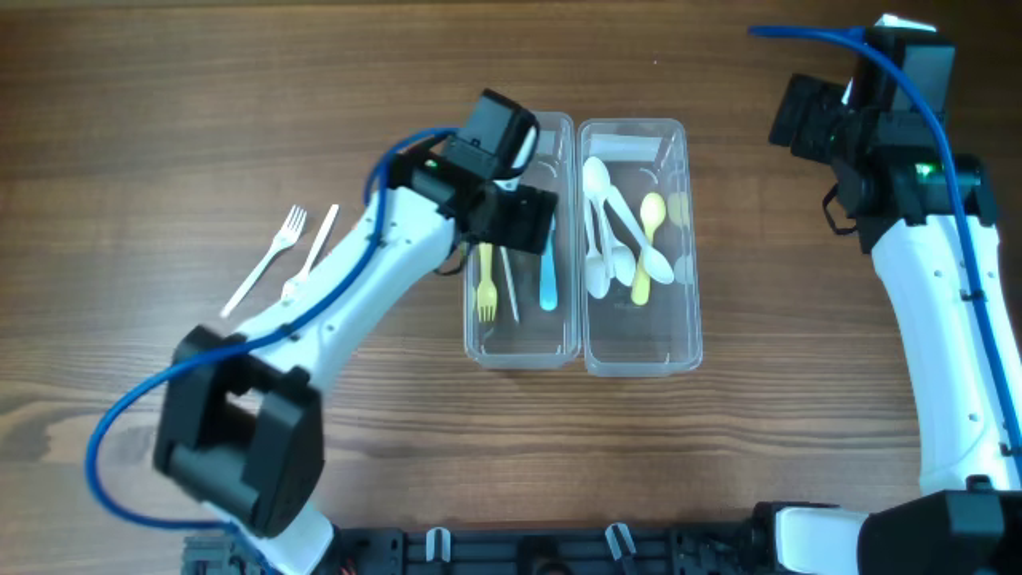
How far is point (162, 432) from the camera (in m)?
0.451
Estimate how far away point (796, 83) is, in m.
0.668
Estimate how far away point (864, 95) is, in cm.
54.8
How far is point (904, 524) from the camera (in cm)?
43.7
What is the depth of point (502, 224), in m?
0.734
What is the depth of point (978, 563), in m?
0.406
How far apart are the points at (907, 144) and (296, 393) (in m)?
0.461
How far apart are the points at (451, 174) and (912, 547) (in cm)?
39.4
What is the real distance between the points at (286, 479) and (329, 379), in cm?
7.0
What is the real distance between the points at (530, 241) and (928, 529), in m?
0.442
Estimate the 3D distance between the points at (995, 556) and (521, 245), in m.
0.456
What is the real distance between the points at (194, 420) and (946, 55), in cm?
55.3
